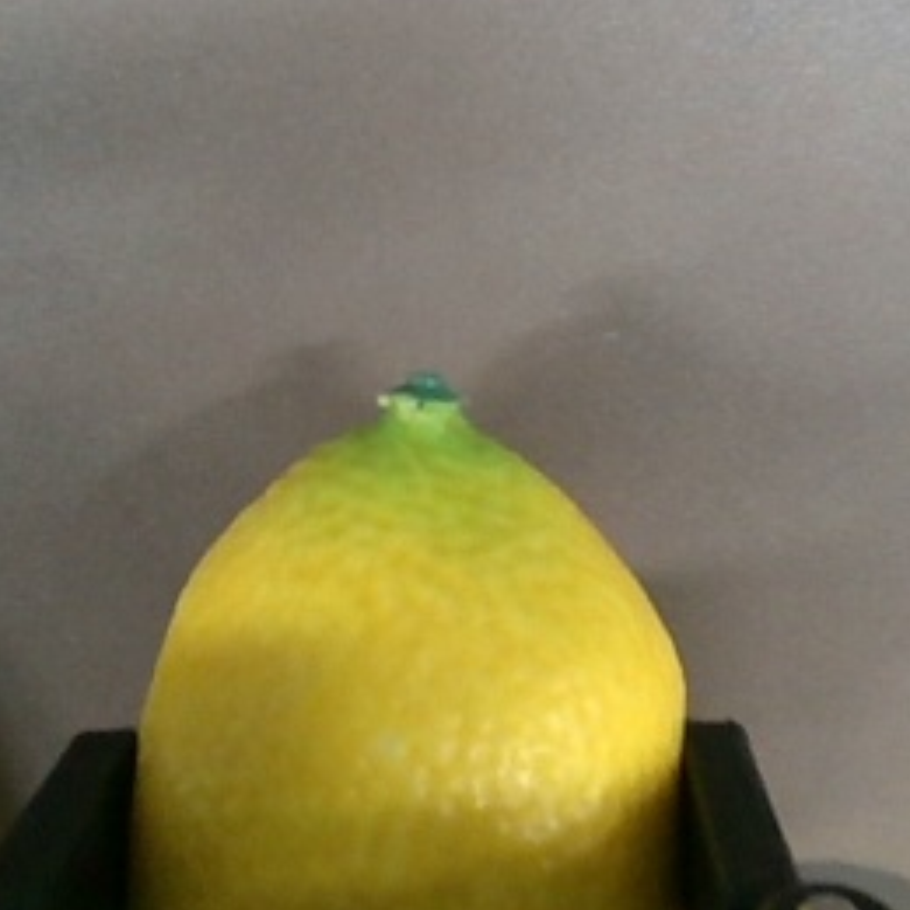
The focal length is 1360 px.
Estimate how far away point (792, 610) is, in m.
0.192
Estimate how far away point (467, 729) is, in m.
0.124
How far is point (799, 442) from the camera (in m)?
0.186
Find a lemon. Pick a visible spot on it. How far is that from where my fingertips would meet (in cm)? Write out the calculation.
Where the fingertips would meet: at (409, 775), depth ≈ 16.4 cm
Lemon: at (414, 712), depth ≈ 12.4 cm
Forward = object depth - fingertip depth = 12.4 - 16.4 = -4.0 cm
Right of the fingertips ≈ 0.3 cm
Down from the fingertips ≈ -2.0 cm
Straight-line distance = √(forward² + right² + down²) = √((-4.0)² + 0.3² + (-2.0)²) = 4.5 cm
